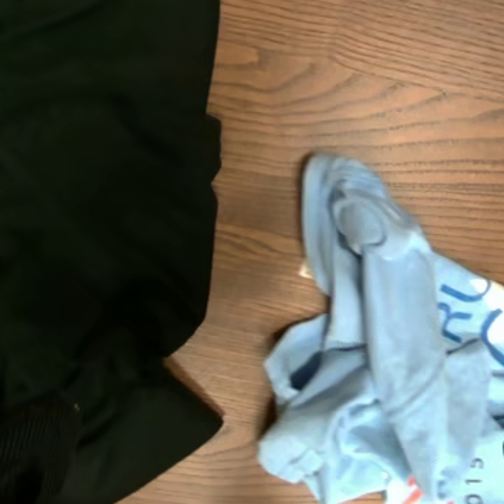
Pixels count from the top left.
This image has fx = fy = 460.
Prompt: To get the black garment at x=31, y=202 over to the light blue cloth garment at x=401, y=373, would it have to go right or left in the image?
Response: Right.

Prompt: quick one: in the image, would the black garment at x=31, y=202 go down or up to get to the light blue cloth garment at x=401, y=373?
Response: Down.

